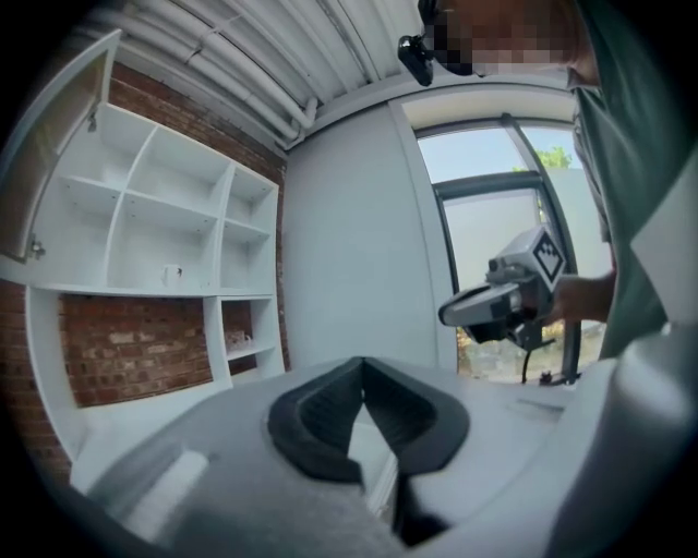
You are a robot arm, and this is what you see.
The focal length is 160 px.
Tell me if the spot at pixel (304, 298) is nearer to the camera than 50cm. no
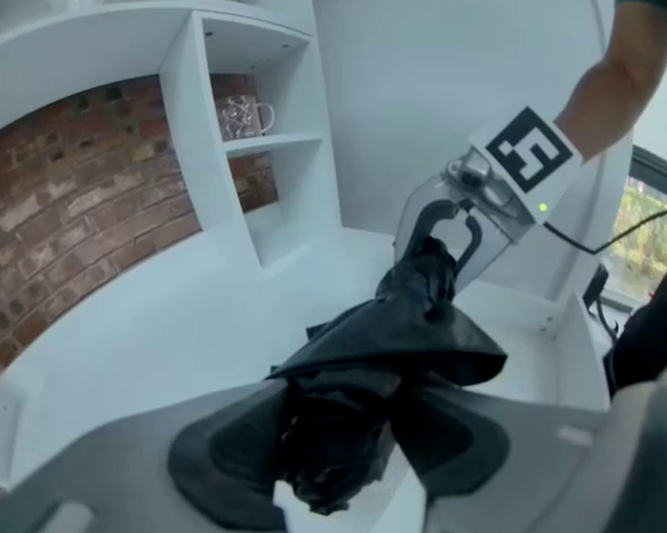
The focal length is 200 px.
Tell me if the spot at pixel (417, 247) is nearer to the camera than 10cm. no
